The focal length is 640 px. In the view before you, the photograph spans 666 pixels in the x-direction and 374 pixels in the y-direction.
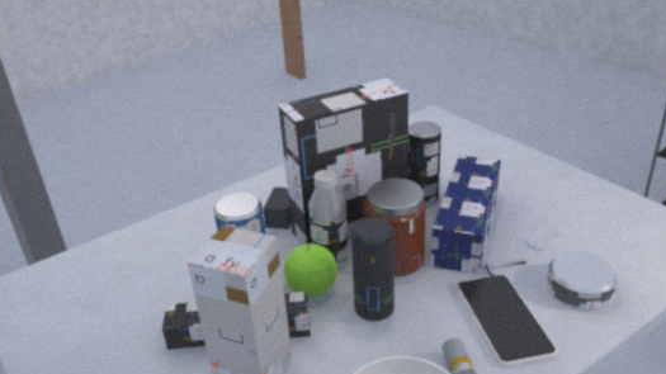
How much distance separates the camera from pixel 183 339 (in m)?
0.804

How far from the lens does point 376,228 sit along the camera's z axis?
2.571 feet

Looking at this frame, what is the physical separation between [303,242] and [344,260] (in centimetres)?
7.8

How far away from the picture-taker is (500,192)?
3.555 ft

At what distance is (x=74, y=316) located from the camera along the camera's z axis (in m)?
0.875

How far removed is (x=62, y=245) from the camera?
5.943 ft

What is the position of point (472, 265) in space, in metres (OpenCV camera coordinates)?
(0.194, 0.110, 0.901)

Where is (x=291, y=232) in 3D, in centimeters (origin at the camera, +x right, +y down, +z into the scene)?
(-6.6, 7.3, 101.7)

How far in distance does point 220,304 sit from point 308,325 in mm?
174

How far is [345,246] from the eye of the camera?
91.8 cm

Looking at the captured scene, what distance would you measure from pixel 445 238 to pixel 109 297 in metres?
0.482

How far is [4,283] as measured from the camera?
94.5 centimetres

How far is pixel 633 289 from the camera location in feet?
2.835

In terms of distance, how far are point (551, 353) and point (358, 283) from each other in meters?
0.242

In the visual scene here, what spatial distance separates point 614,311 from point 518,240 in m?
0.179

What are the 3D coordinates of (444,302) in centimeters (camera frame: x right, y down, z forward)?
(14.9, 15.5, 86.2)

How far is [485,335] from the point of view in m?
0.797
